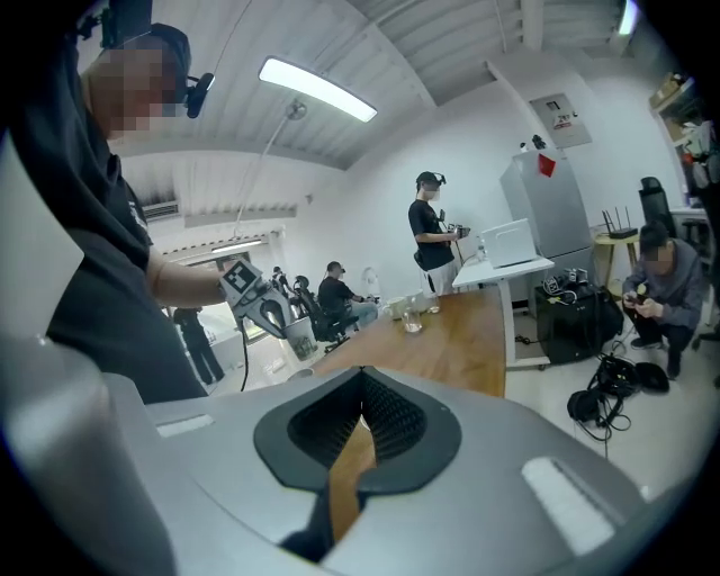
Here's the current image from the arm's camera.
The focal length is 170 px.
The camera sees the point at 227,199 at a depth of 2.354 m.
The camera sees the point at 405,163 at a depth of 2.028 m.
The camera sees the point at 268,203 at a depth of 3.105 m.
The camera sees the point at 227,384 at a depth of 2.012 m.
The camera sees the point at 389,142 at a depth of 2.059 m.
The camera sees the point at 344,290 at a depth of 2.163 m.
